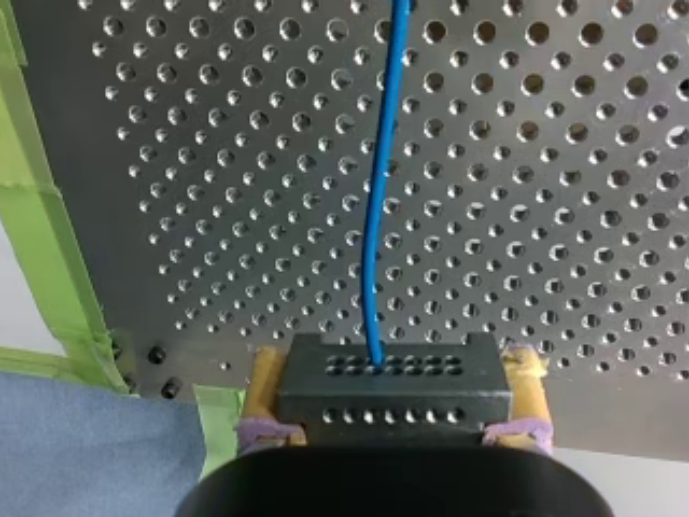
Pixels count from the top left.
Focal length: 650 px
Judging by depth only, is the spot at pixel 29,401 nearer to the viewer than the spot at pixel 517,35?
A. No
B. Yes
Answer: A. No
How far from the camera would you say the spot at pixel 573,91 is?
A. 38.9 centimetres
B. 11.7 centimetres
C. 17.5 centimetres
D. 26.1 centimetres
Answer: D. 26.1 centimetres
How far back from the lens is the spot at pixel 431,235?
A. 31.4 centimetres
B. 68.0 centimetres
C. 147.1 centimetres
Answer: A. 31.4 centimetres
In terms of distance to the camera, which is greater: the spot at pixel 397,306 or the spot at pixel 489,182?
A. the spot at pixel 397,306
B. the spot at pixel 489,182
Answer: A. the spot at pixel 397,306
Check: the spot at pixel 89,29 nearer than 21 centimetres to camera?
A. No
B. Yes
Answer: A. No
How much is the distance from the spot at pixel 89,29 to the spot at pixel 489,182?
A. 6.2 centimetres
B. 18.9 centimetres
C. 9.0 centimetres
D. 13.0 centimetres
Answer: B. 18.9 centimetres
